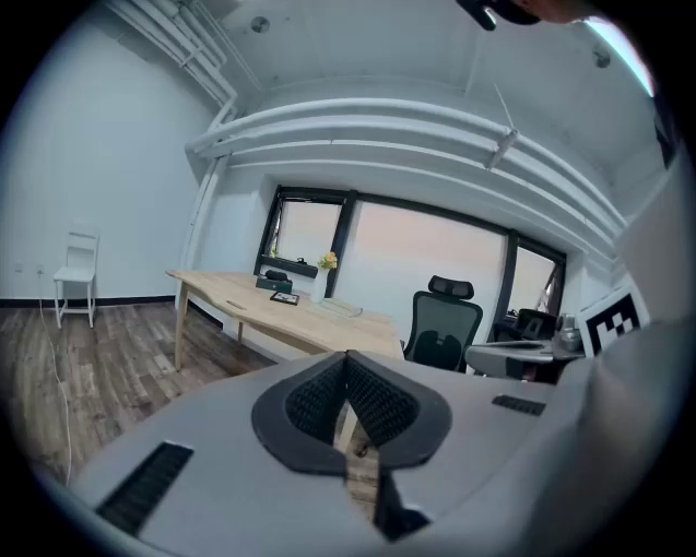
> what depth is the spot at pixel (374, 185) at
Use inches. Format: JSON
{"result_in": 52.2}
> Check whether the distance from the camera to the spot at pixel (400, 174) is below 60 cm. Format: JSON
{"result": false}
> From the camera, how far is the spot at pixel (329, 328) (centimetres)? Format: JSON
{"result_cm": 67.2}
